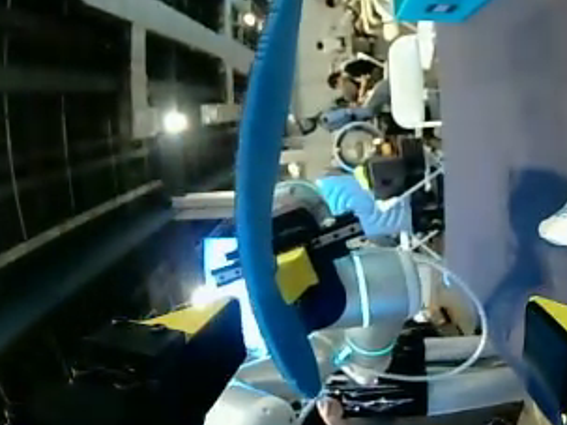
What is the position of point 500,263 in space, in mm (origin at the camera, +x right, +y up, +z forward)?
(378, -100, 619)

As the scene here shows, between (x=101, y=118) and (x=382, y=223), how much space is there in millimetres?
4374

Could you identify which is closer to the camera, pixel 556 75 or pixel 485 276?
pixel 556 75

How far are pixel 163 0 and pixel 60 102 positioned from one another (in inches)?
128.17

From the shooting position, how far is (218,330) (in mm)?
105

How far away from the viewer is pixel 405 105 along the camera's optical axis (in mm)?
1642

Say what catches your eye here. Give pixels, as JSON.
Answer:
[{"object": "insole", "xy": [268, 184]}]

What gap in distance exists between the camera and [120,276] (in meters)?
5.765

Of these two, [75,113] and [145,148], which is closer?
[75,113]

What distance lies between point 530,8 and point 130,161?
6411 mm

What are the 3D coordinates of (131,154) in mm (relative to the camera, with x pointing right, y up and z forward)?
(-2546, 860, 6144)

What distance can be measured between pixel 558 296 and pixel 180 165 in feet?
24.606

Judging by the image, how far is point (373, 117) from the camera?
3.465m

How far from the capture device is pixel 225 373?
0.110 m

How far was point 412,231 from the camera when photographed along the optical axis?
3421 millimetres

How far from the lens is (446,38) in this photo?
2.595 ft

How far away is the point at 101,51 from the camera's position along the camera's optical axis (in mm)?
5147
